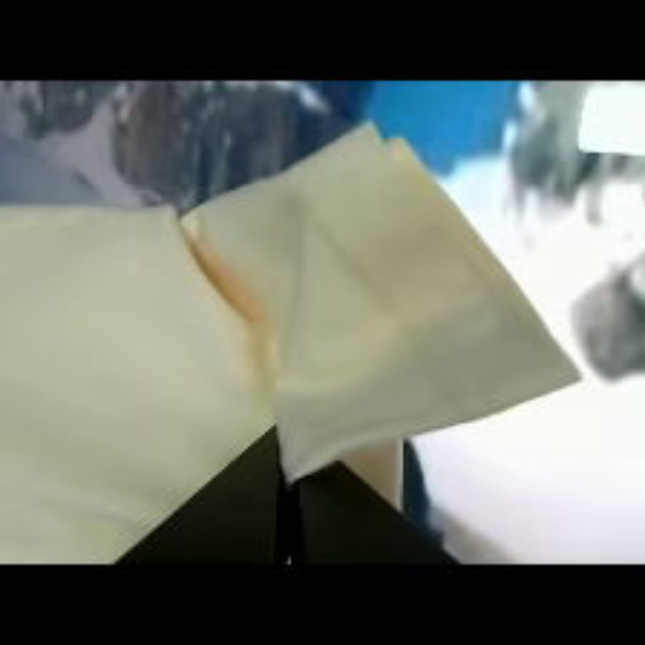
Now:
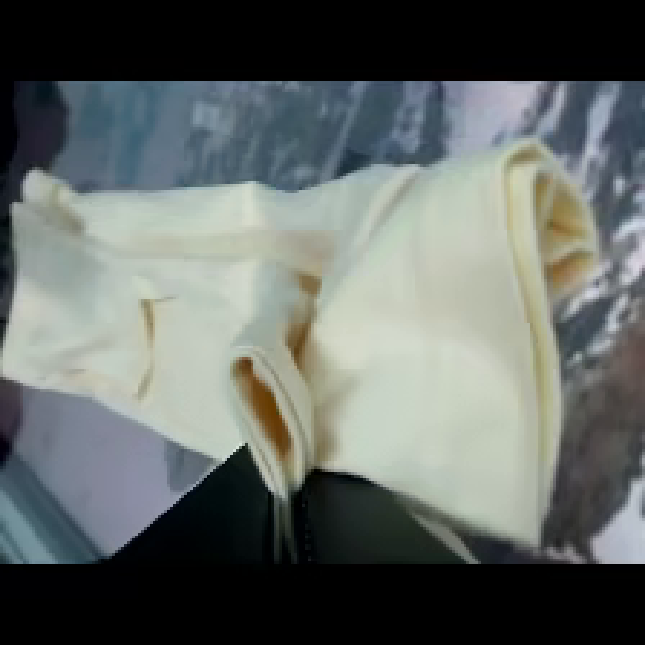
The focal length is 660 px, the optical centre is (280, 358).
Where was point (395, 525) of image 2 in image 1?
on the gripper
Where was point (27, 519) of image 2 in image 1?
out of view
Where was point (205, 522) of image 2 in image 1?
on the gripper
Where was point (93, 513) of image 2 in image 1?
out of view
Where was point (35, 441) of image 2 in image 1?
out of view
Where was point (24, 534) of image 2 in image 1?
out of view
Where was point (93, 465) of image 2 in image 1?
out of view
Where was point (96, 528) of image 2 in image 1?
out of view
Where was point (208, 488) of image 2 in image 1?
on the gripper
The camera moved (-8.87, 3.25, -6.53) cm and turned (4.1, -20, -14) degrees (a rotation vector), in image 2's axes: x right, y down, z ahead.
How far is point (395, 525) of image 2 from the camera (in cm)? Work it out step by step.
Match in image 1: it moves with the camera, so can't triangulate
Estimated depth ≈ 14.1 cm
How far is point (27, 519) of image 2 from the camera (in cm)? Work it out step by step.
Match in image 1: out of view, so can't triangulate
Estimated depth ≈ 74.4 cm
